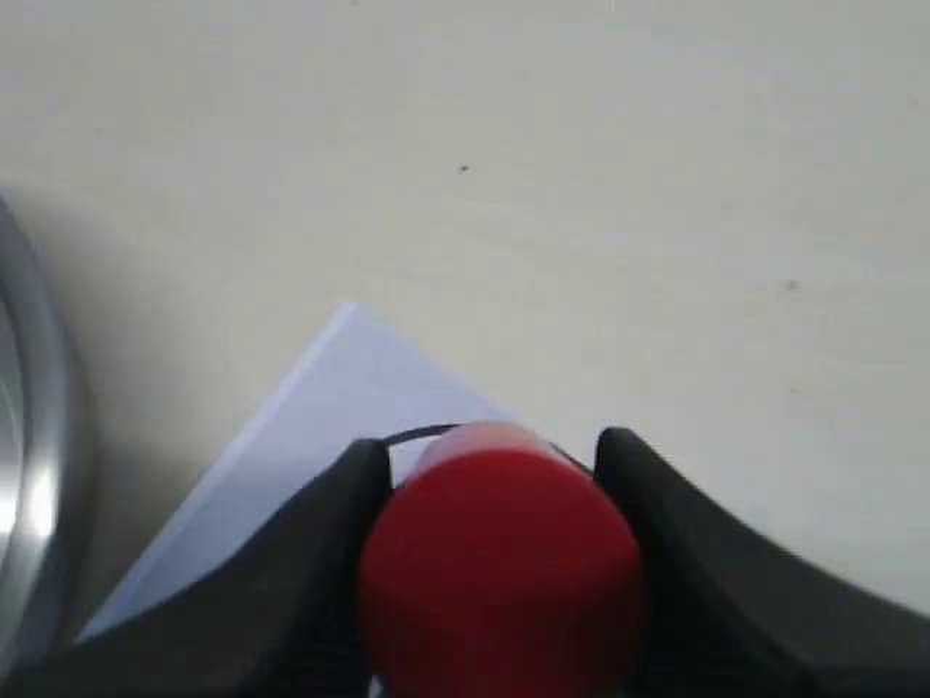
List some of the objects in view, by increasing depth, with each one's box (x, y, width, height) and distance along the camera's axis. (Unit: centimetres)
- silver metal bowl: [0, 199, 93, 477]; 13.0 cm
- white paper: [78, 304, 428, 337]; 18.0 cm

